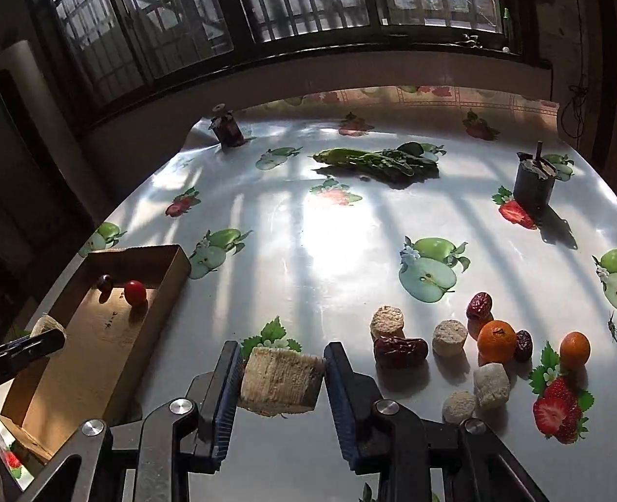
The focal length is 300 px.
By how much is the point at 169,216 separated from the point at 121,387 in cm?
31.9

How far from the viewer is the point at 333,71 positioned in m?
1.07

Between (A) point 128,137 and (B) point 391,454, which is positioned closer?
(B) point 391,454

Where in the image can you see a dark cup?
(534, 185)

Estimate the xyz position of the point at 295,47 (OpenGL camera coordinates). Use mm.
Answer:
(-35, 931, -1140)

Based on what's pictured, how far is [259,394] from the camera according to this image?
0.10 metres

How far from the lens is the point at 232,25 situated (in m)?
1.10

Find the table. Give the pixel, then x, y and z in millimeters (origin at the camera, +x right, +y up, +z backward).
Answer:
(334,237), at (30, 16, -347)

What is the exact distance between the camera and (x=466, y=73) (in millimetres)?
917

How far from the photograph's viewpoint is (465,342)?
0.732 ft

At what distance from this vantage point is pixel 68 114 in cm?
133.9

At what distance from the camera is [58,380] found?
251 mm

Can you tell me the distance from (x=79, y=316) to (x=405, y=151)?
54.1 cm

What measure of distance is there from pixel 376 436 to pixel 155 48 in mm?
1875

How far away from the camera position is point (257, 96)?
3.994 feet

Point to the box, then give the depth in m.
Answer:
[173, 276], 0.315 m

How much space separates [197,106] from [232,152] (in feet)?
3.08

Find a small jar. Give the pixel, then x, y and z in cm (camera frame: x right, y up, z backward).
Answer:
(227, 127), at (-17.8, 28.6, -62.8)

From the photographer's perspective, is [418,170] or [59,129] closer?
[418,170]

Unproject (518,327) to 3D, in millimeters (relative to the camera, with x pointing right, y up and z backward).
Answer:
(195, -64, -218)

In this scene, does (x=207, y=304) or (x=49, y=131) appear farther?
(x=49, y=131)
